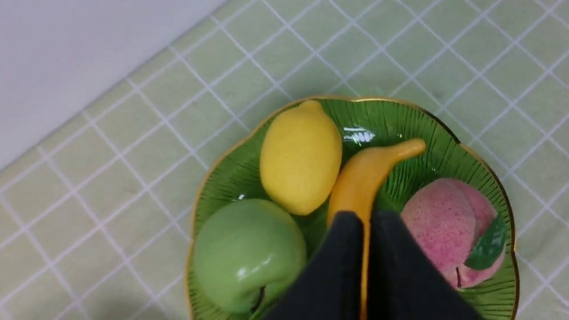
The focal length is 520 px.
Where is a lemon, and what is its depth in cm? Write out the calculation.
Location: (300, 156)
Opposite edges: (284, 207), (319, 102)
Span in the image = √((319 - 284)² + (207 - 102)²) = 111 px
Physical span ≈ 8.3 cm
Distance from the camera = focal length × physical span / span in the image = 520 × 8.3 / 111 = 38.9 cm
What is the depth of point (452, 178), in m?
0.399
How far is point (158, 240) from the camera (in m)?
0.415
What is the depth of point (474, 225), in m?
0.353
